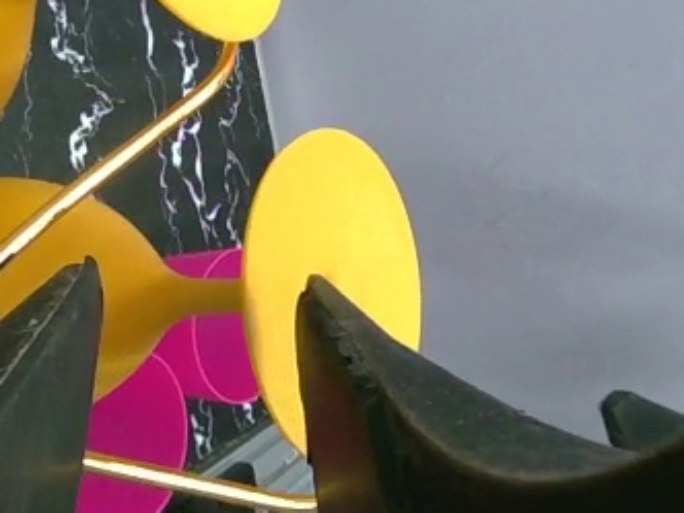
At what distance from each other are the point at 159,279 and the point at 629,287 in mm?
538

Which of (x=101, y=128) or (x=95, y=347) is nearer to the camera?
(x=95, y=347)

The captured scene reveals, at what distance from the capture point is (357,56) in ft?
2.443

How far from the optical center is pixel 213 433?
666 mm

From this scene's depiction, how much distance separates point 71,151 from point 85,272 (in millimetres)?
436

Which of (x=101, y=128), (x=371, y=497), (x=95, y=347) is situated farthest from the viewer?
(x=101, y=128)

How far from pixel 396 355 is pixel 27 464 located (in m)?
0.047

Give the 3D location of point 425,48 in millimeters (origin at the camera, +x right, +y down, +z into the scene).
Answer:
(72, -181, 712)

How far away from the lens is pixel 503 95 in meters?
0.690

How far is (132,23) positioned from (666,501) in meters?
0.620

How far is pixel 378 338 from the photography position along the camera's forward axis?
110mm

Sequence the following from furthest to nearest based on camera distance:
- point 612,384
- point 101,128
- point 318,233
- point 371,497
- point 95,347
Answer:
point 612,384, point 101,128, point 318,233, point 95,347, point 371,497

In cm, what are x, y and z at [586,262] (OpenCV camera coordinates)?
(19.4, 0.3, 69.4)

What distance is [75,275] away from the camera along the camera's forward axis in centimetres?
13.4

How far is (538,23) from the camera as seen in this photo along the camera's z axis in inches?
26.03

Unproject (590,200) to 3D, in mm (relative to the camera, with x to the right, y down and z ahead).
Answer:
(194, -46, 679)

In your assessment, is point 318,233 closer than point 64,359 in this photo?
No

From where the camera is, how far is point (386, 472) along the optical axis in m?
0.081

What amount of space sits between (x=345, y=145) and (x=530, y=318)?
0.568 meters

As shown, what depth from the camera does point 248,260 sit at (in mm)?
158

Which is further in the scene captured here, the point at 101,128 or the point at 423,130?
the point at 423,130

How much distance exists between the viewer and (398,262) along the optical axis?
8.28 inches

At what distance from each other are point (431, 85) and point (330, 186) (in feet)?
1.820
